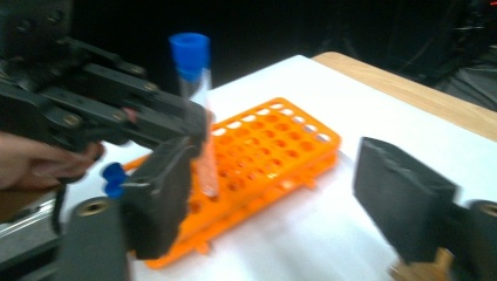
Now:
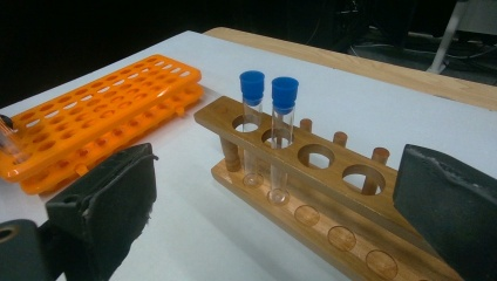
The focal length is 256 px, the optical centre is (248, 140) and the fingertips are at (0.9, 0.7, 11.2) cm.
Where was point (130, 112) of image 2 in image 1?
[263, 186]
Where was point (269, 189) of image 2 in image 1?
out of view
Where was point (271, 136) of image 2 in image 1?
out of view
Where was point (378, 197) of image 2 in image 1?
out of view
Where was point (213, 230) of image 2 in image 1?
out of view
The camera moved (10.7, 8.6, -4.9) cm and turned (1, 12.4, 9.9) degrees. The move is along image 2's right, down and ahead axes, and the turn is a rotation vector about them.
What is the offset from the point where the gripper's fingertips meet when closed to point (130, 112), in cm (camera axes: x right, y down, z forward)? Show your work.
Same point in image 1: (263, 186)
Lens distortion: small
Without the rotation = (263, 186) rotated by (-1, -12.4, -9.9) degrees = (216, 193)
Parallax in x = 216 - 130 = 86 px
Pixels from centre = 216 - 248 = -32 px
Depth = (focal length × move right - pixels from centre × move ahead) / parallax = (256 × 10.7 - (-32) × (-4.9)) / 86 = (2739.2 - 156.8) / 86 = 2582.4 / 86 = 30.0 cm
Right of the camera = (x - centre x) × depth / focal length = (130 - 248) × 30.0 / 256 = -13.8 cm
Down from the camera = (y - centre y) × depth / focal length = (112 - 140) × 30.0 / 256 = -3.3 cm
Offset = (right, down, depth) - fingertips = (-13.8, -3.3, 30.0) - (0.9, 0.7, 11.2) = (-14.7, -4.0, 18.8) cm
Would the fingertips close on that exact spot? no
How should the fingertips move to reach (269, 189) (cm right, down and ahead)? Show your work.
Same point in image 1: out of view, so can't triangulate
Estimated depth ≈ 23.2 cm
Right of the camera = (x - centre x) × depth / focal length = (269 - 248) × 23.2 / 256 = 1.9 cm
Down from the camera = (y - centre y) × depth / focal length = (189 - 140) × 23.2 / 256 = 4.4 cm
Offset = (right, down, depth) - fingertips = (1.9, 4.4, 23.2) - (0.9, 0.7, 11.2) = (1.0, 3.7, 12.0) cm
Would the fingertips close on that exact spot? no
